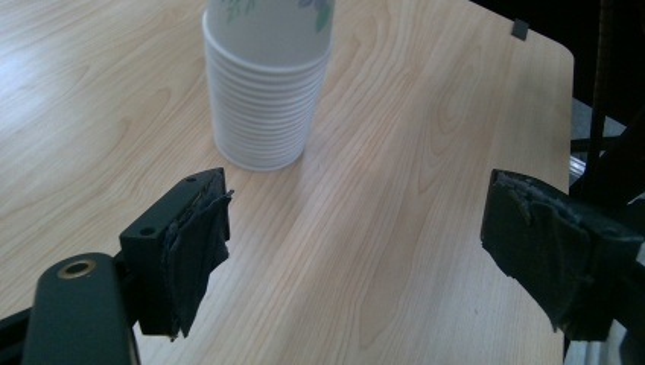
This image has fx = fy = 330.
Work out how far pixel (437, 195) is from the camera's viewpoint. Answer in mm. around 269 mm
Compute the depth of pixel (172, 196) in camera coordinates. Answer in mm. around 82 mm
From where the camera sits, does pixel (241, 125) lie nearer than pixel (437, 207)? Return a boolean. true
